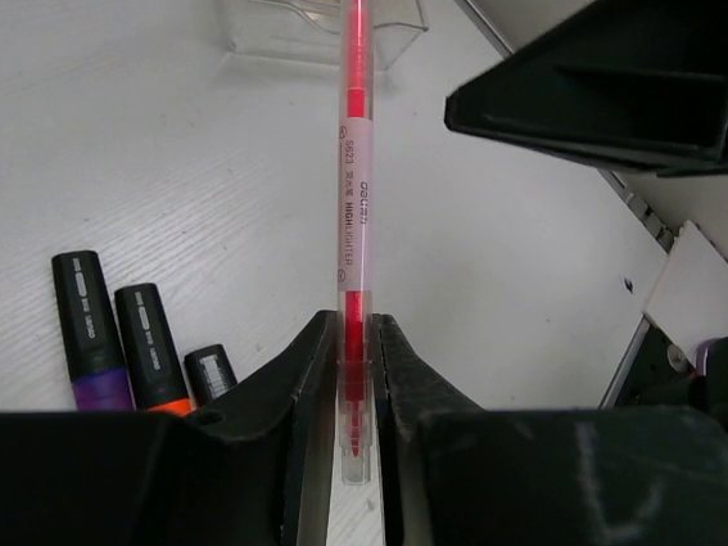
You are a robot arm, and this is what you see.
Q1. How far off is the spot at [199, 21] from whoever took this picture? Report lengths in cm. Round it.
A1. Roughly 40 centimeters.

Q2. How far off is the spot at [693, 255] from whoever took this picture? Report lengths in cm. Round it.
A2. Roughly 59 centimeters.

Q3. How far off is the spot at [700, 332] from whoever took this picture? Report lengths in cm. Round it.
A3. Roughly 55 centimeters.

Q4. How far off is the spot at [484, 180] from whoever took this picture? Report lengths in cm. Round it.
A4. Roughly 48 centimeters.

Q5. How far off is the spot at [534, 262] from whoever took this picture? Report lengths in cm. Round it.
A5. Roughly 47 centimeters.

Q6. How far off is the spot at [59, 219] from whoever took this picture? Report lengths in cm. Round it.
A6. Roughly 30 centimeters.

